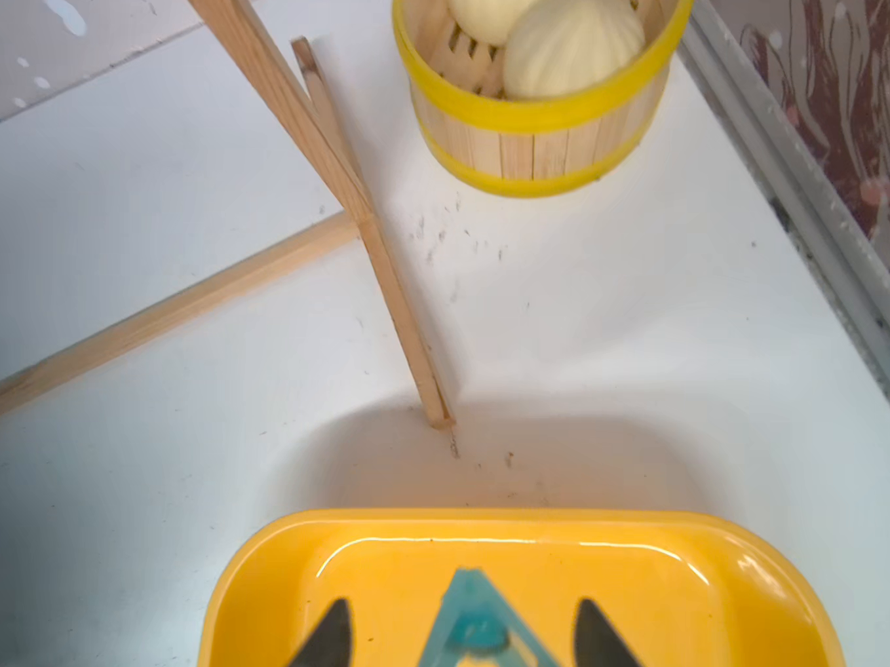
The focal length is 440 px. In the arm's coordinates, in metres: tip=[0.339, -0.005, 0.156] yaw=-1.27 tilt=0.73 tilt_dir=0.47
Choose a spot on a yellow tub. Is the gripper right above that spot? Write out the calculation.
Yellow tub: at (508, 520)
Spot straight below the gripper: (497, 546)
Offset right in the picture ≈ 0.008 m
Offset up in the picture ≈ 0.014 m
Picture right, in the arm's axes = (cos(yaw), sin(yaw)) = (cos(-1.27), sin(-1.27)) = (0.296, -0.955)
Picture up, in the arm's axes = (-sin(yaw), cos(yaw)) = (0.955, 0.296)
Move = offset right × picture right + offset up × picture up = 0.008 × (0.296, -0.955) + 0.014 × (0.955, 0.296) = (0.016, -0.003) m
New position = tip + move = (0.339, -0.005) + (0.016, -0.003) = (0.355, -0.008) m
Length of the move = √(0.016² + (-0.003)²) = 0.016 m
Lined up (within 0.02 m)? 0.016 < 0.02, so yes
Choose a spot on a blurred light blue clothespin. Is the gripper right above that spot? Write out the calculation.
Blurred light blue clothespin: at (468, 623)
Spot straight below the gripper: (497, 546)
Offset right in the picture ≈ -0.015 m
Offset up in the picture ≈ -0.036 m
Picture right, in the arm's axes = (cos(yaw), sin(yaw)) = (cos(-1.27), sin(-1.27)) = (0.296, -0.955)
Picture up, in the arm's axes = (-sin(yaw), cos(yaw)) = (0.955, 0.296)
Move = offset right × picture right + offset up × picture up = -0.015 × (0.296, -0.955) + (-0.036) × (0.955, 0.296) = (-0.039, 0.004) m
New position = tip + move = (0.339, -0.005) + (-0.039, 0.004) = (0.300, -0.001) m
Length of the move = √((-0.039)² + 0.004²) = 0.039 m
Lined up (within 0.02 m)? 0.039 ≥ 0.02, so no
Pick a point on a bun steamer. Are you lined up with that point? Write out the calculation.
Bun steamer: at (541, 118)
Spot straight below the gripper: (497, 546)
Offset right in the picture ≈ 0.027 m
Offset up in the picture ≈ 0.198 m
Picture right, in the arm's axes = (cos(yaw), sin(yaw)) = (cos(-1.27), sin(-1.27)) = (0.296, -0.955)
Picture up, in the arm's axes = (-sin(yaw), cos(yaw)) = (0.955, 0.296)
Move = offset right × picture right + offset up × picture up = 0.027 × (0.296, -0.955) + 0.198 × (0.955, 0.296) = (0.197, 0.033) m
New position = tip + move = (0.339, -0.005) + (0.197, 0.033) = (0.536, 0.028) m
Length of the move = √(0.197² + 0.033²) = 0.200 m
Lined up (within 0.02 m)? 0.200 ≥ 0.02, so no
